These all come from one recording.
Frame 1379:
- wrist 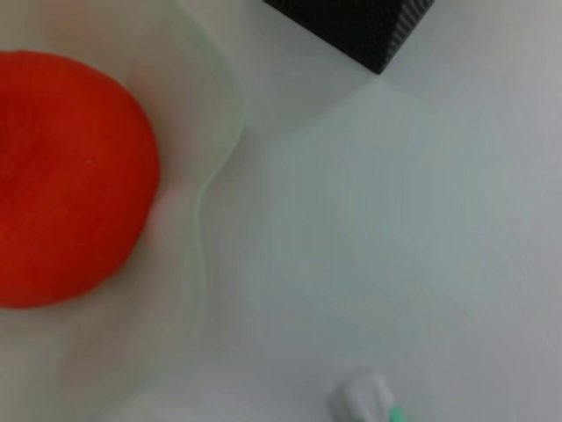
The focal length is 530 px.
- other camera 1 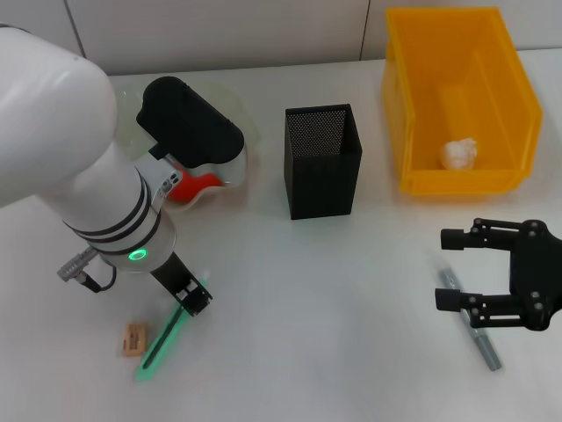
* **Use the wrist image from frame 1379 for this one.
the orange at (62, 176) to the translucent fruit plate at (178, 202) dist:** 3.7 centimetres
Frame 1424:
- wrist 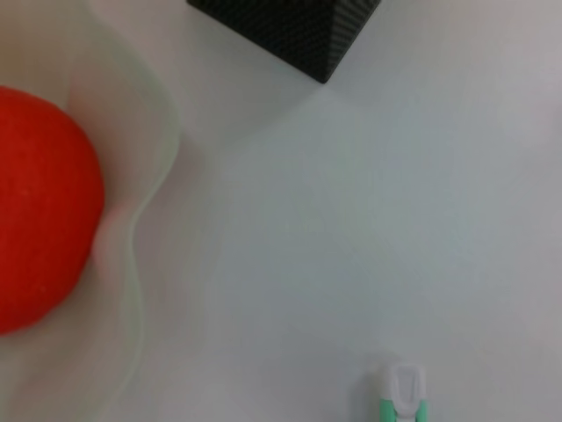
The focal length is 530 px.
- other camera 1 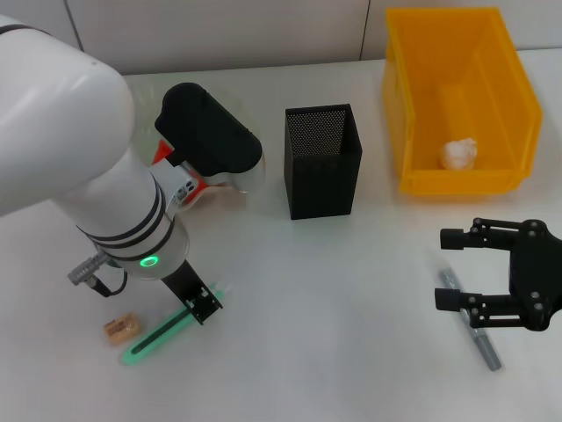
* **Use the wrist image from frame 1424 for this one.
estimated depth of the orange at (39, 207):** 16.8 centimetres
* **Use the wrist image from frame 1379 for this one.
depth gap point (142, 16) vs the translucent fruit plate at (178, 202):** 2.5 centimetres
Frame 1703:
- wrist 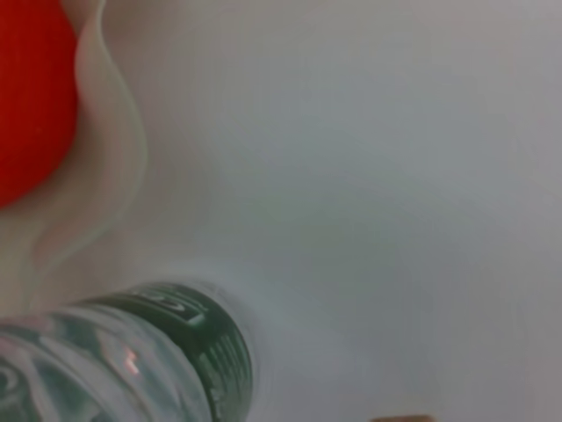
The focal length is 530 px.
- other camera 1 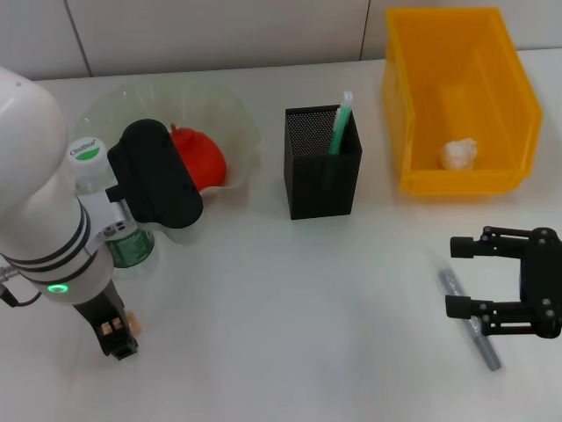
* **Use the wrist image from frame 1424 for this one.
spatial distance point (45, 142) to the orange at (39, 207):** 2.2 centimetres
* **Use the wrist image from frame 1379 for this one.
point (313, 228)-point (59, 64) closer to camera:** point (59, 64)
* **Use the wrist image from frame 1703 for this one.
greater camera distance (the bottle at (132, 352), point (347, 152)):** point (347, 152)
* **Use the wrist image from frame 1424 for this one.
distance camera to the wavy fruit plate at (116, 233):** 16.1 centimetres
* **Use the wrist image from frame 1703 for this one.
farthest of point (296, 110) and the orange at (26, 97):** point (296, 110)
